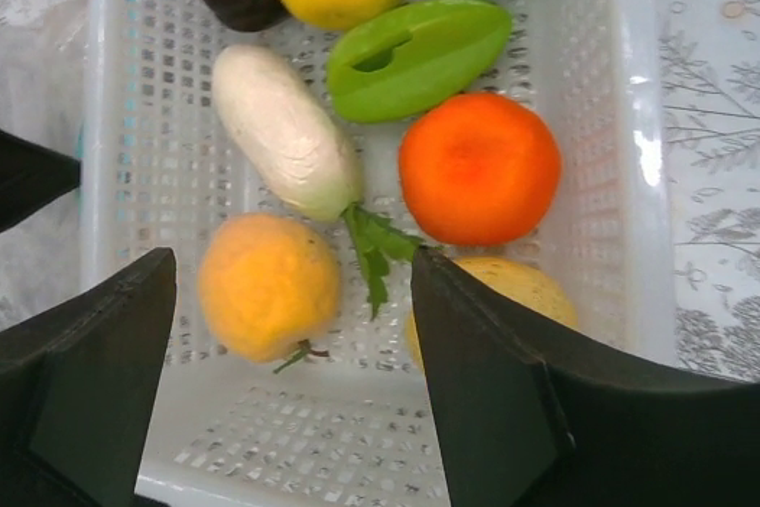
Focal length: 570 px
**Question:** Which side of the image would the orange ball move toward on its way to the white basket seen at (321, 444), the left or the right?
**Answer:** Left.

**Question:** Is the orange ball wider than 31 mm in width? (Y/N)
**Answer:** Y.

**Question:** With respect to the image's vertical axis, is the orange ball displaced down or up from the white basket seen at (321, 444)?
**Answer:** Up.

